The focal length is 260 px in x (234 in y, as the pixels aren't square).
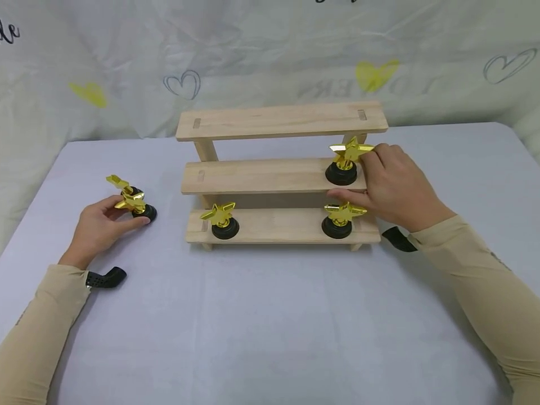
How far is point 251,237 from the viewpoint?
42.0 centimetres

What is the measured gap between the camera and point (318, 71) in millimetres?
535

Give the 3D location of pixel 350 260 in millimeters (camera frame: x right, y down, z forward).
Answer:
(128, 104, 440)

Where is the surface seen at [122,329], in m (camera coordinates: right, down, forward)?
(-0.227, 0.217, 0.386)

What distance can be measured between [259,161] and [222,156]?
0.760 ft

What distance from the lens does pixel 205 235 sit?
0.413 m

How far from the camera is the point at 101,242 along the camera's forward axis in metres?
0.400

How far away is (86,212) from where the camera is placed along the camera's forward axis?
412 mm

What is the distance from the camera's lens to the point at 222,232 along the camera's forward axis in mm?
414

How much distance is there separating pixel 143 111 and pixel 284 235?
44.6cm

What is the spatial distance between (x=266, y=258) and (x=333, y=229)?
121mm

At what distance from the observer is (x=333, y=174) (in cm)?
39.7

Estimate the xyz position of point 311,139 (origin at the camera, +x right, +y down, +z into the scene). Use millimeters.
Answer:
(98, -168, 652)

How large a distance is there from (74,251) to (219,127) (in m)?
0.311

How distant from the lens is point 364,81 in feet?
1.794

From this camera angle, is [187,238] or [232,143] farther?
[232,143]

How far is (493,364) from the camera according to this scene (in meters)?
0.366

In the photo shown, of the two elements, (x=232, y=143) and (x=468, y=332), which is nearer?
(x=468, y=332)

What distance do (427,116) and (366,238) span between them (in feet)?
1.333

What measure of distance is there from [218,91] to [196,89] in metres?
0.048
